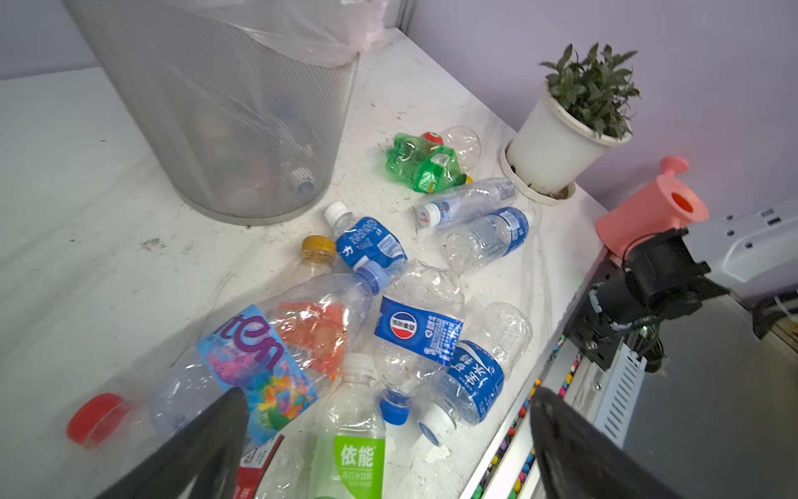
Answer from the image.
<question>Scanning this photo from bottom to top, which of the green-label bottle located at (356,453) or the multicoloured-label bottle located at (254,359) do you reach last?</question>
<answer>The multicoloured-label bottle.</answer>
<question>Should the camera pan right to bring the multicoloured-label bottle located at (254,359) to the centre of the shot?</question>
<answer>No.</answer>
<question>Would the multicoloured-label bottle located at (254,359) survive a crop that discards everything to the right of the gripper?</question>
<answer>Yes.</answer>
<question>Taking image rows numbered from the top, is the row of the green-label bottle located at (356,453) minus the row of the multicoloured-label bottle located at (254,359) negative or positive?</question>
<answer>Positive.</answer>
